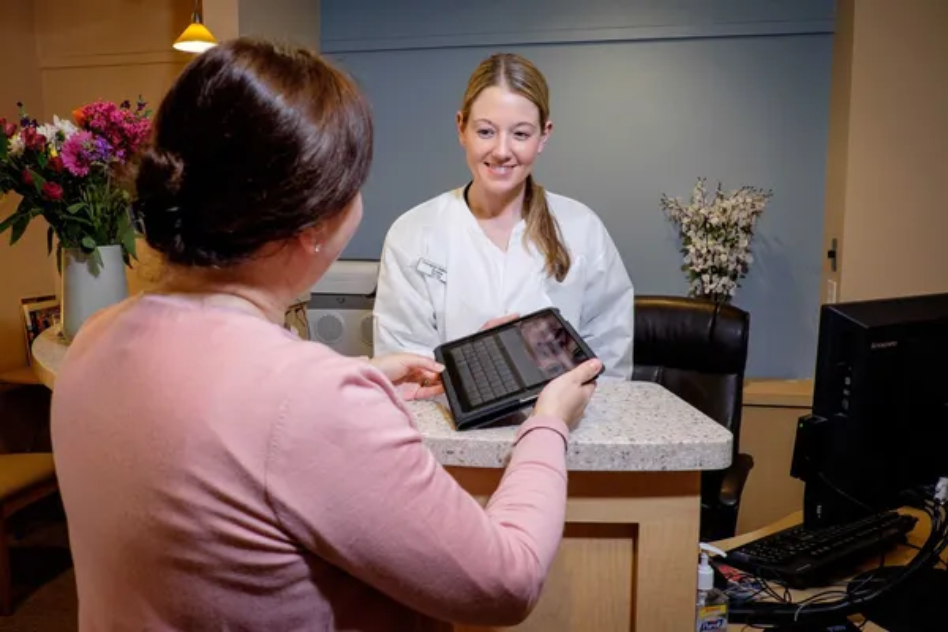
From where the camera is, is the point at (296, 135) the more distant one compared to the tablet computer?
No
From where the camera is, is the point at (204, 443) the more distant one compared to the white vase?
No
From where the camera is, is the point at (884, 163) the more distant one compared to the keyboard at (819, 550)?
Yes
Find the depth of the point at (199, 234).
1.17 meters
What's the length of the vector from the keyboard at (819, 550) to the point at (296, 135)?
1.31 meters
